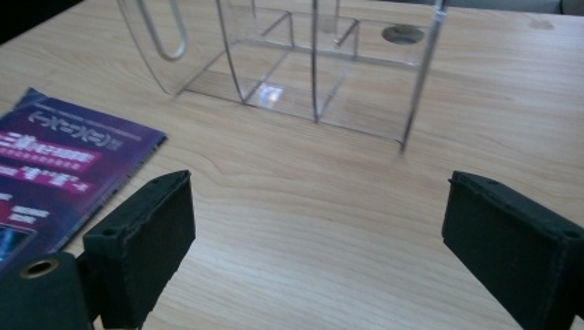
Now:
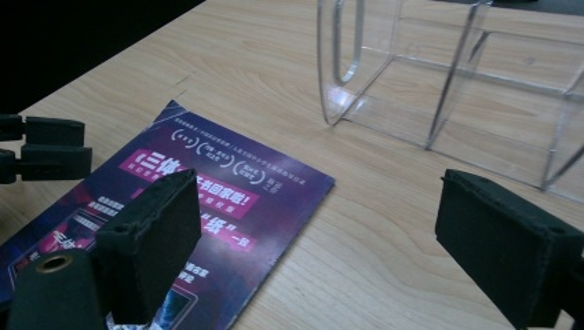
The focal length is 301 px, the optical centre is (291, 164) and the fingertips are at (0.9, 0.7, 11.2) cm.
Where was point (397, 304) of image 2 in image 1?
[194, 210]
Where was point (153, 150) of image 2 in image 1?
[10, 131]
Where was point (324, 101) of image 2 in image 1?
[154, 73]
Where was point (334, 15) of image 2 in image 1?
[137, 4]
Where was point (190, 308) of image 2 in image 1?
[30, 240]
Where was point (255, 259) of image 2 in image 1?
[90, 197]
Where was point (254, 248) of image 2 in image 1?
[90, 190]
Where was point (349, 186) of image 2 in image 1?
[178, 138]
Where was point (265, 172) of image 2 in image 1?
[109, 135]
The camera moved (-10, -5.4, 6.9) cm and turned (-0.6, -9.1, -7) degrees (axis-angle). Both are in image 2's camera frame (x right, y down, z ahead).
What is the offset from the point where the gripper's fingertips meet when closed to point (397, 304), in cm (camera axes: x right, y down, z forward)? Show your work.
Same point in image 1: (194, 210)
Lens distortion: small
Without the rotation = (194, 210) rotated by (0.6, 9.1, 7) degrees = (240, 196)
Parallax in x = 240 - 397 = -157 px
Pixels from centre = 240 - 291 = -51 px
Depth = (focal length * move right - pixels from centre * move ahead) / parallax = (301 * (-10) - (-51) * 6.9) / (-157) = (-3010 - (-351.9)) / (-157) = -2658.1 / (-157) = 16.9 cm
Right of the camera = (x - centre x) * depth / focal length = (397 - 291) * 16.9 / 301 = 6.0 cm
Down from the camera = (y - centre y) * depth / focal length = (304 - 164) * 16.9 / 301 = 7.9 cm
From the fingertips = (right, down, depth) - fingertips = (6.0, 7.9, 16.9) - (0.9, 0.7, 11.2) = (5.1, 7.2, 5.7) cm
Between the fingers? no
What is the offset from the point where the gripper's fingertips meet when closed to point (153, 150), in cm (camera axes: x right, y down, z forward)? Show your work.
Same point in image 1: (10, 131)
Lens distortion: small
Without the rotation = (10, 131) rotated by (0.6, 9.1, 7) degrees = (93, 105)
Parallax in x = 93 - 153 = -60 px
Pixels from centre = 93 - 291 = -198 px
Depth = (focal length * move right - pixels from centre * move ahead) / parallax = (301 * (-10) - (-198) * 6.9) / (-60) = (-3010 - (-1366.2)) / (-60) = -1643.8 / (-60) = 27.4 cm
Right of the camera = (x - centre x) * depth / focal length = (153 - 291) * 27.4 / 301 = -12.6 cm
Down from the camera = (y - centre y) * depth / focal length = (150 - 164) * 27.4 / 301 = -1.3 cm
From the fingertips = (right, down, depth) - fingertips = (-12.6, -1.3, 27.4) - (0.9, 0.7, 11.2) = (-13.5, -2.0, 16.2) cm
Between the fingers? no
